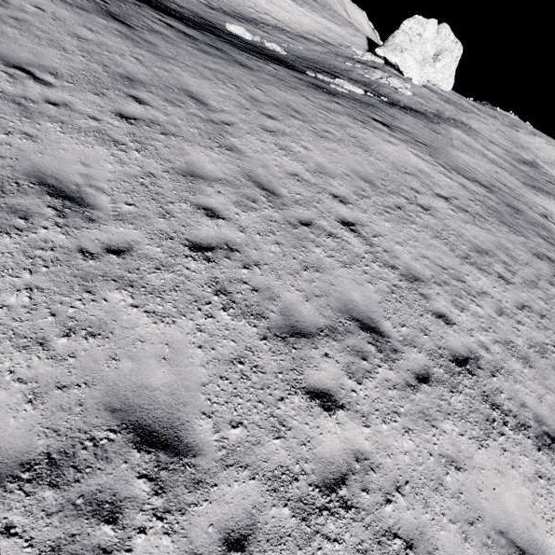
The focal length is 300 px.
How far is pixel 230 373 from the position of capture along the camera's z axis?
13.8 ft

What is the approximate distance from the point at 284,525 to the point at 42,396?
3.06m

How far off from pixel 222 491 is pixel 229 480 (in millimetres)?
126

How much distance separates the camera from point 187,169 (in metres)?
6.62

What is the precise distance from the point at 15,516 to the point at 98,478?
647 mm

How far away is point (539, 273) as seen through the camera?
11.1 m

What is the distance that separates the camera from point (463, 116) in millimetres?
34415

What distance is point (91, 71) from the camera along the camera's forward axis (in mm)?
7560

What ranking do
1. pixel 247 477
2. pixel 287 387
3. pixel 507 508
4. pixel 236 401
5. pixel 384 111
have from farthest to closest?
pixel 384 111 > pixel 507 508 > pixel 287 387 > pixel 236 401 > pixel 247 477

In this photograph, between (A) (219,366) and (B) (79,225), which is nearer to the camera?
(A) (219,366)

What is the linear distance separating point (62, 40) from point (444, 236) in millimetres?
12367

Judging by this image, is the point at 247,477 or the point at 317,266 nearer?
the point at 247,477

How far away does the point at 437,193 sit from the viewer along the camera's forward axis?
11.8 metres

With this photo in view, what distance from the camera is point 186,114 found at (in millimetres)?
8105

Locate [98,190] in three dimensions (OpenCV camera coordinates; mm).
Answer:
(-3159, -1525, 5220)

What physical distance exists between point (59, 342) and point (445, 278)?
857cm

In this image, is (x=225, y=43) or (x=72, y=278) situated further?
(x=225, y=43)

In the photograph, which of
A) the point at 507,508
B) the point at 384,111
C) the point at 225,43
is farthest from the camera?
the point at 384,111

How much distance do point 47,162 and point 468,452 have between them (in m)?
8.81

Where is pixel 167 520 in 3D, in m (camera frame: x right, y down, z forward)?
(-1.13, 2.48, 3.02)

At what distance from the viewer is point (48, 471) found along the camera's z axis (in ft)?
9.39

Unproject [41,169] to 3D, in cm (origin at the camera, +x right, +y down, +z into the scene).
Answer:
(-399, -183, 500)

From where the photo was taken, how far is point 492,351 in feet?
23.3
